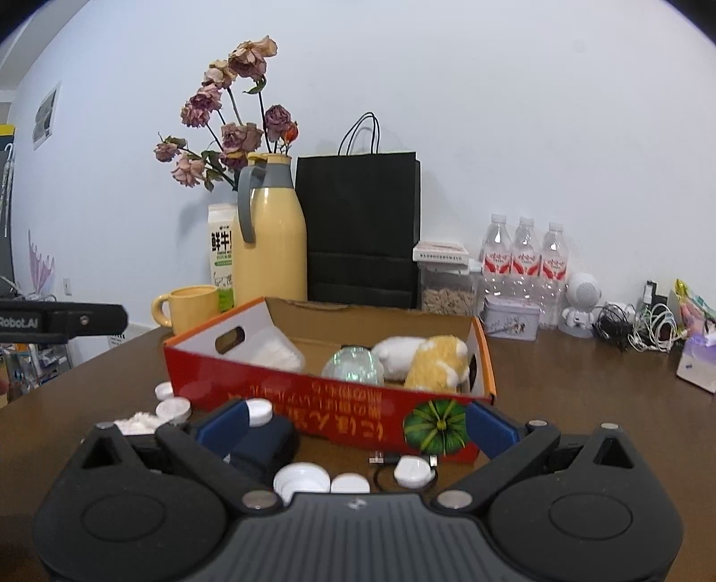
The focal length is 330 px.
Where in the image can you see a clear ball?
[354, 365]

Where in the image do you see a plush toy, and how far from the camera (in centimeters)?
(430, 358), 33.7 centimeters

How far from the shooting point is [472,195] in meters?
0.631

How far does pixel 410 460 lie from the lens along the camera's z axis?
24.8 centimetres

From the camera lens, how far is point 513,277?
0.608m

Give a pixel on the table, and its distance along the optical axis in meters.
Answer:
(582, 403), 0.339 meters

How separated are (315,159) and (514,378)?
53.5 centimetres

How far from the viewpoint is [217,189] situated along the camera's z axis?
31.01 inches

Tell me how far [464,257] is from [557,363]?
234 mm

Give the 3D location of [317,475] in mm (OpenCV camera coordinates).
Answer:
(-30, 111, 224)

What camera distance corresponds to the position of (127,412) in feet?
0.979

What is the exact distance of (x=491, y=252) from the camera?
61.3cm

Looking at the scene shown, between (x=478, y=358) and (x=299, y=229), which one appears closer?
(x=478, y=358)

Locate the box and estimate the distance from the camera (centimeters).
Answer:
[322,417], 27.5 centimeters

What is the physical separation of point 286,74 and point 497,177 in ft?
1.866

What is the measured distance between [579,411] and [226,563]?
407 millimetres

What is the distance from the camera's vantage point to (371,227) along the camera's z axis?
1.976ft

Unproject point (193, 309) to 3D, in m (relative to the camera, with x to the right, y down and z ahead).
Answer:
(-0.275, -0.023, 0.505)

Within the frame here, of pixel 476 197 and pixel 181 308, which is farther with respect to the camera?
pixel 476 197

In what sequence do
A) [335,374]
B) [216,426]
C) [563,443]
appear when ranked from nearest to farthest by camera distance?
[563,443]
[216,426]
[335,374]

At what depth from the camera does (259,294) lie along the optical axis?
54.0cm
